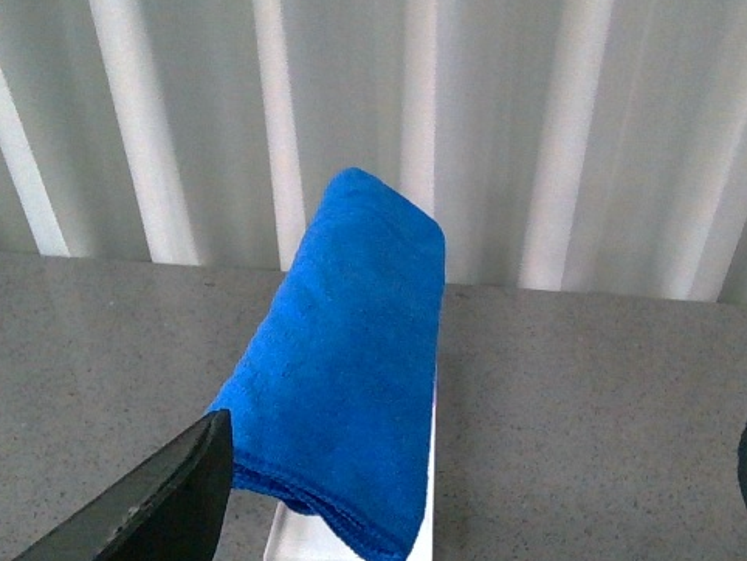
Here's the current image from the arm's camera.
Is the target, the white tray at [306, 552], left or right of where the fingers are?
Left.
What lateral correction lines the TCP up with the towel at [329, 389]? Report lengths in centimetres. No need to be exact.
Left 6cm.
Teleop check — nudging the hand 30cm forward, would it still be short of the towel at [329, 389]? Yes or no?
No.
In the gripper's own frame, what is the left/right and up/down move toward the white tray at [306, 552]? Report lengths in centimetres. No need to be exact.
Left 9cm; down 27cm.
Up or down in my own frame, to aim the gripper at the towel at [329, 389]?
Down.
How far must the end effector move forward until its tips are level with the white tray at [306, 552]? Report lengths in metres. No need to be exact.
0.19m.
